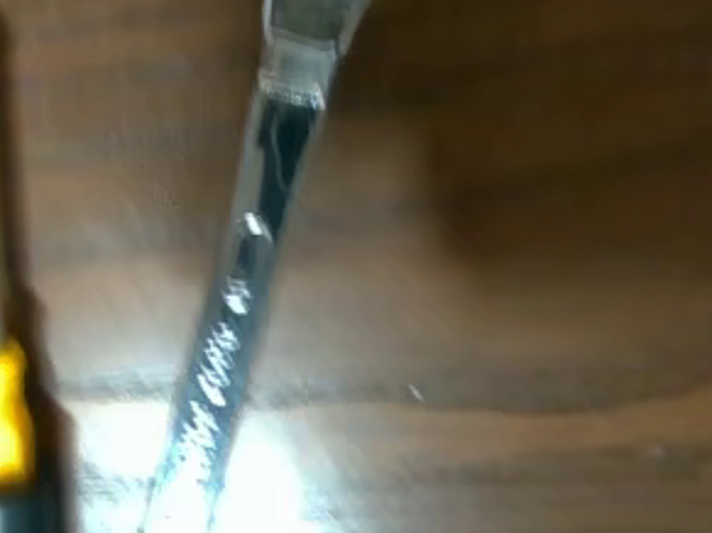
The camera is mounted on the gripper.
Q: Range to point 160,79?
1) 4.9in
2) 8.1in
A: 1
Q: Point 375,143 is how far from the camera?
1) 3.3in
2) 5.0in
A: 2
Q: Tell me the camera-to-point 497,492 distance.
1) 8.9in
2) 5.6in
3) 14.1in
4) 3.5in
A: 2
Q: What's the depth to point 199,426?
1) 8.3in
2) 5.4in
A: 2
